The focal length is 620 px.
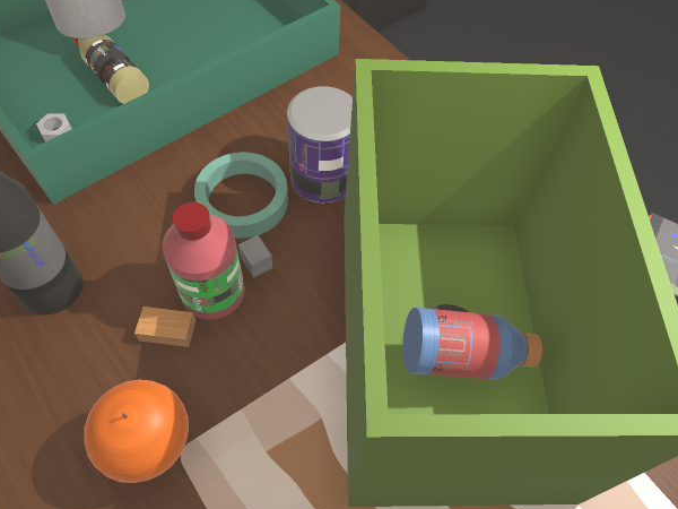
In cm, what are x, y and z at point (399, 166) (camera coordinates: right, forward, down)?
(5.8, 59.1, -8.4)

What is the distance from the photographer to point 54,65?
78.2cm

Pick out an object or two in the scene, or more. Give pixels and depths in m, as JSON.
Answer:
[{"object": "nut", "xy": [53, 123], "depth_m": 0.722}, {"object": "bottle", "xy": [203, 261], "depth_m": 0.531}, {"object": "can", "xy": [320, 143], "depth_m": 0.601}]

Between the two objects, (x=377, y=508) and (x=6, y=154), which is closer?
(x=377, y=508)

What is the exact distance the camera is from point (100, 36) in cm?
75.2

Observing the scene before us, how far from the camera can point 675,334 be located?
0.376 m

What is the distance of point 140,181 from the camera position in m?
0.696

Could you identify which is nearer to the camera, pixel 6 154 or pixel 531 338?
pixel 531 338

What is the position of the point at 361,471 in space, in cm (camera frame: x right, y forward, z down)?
(1.5, 40.9, 14.3)

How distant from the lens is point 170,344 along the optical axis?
0.596 m

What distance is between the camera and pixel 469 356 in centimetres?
51.9

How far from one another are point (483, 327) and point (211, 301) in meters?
0.248

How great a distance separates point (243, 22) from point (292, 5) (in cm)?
7.1

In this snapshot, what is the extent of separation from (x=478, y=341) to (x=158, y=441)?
0.270 meters

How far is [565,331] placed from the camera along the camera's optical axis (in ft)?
1.750

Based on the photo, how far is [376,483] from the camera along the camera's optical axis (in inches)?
17.50

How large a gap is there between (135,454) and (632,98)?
1769mm
